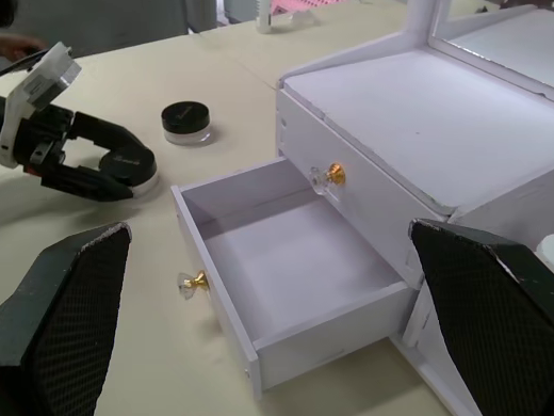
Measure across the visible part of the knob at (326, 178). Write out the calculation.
Physical span ≈ 2.1 cm
Edges: (311, 182), (345, 175)
Span in the image = √((345 - 311)² + (182 - 175)²) = 35 px
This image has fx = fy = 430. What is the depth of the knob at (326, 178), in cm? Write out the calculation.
Distance = focal length · physical span / span in the image = 430 · 2.1 / 35 = 25.8 cm
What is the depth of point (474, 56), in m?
0.290
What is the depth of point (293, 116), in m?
0.284
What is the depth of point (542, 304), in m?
0.062
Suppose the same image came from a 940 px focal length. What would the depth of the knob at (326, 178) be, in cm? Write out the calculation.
Distance = focal length · physical span / span in the image = 940 · 2.1 / 35 = 56.4 cm
